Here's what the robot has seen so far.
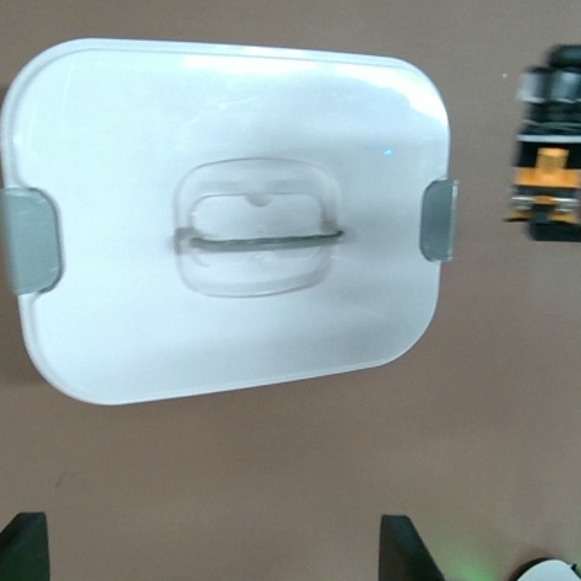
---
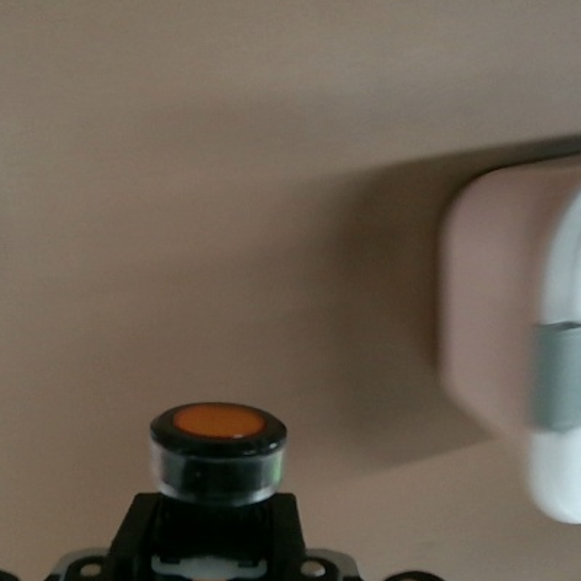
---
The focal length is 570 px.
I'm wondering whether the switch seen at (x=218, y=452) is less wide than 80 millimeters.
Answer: yes
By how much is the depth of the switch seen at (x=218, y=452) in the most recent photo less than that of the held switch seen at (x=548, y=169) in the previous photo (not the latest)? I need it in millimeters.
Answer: 152
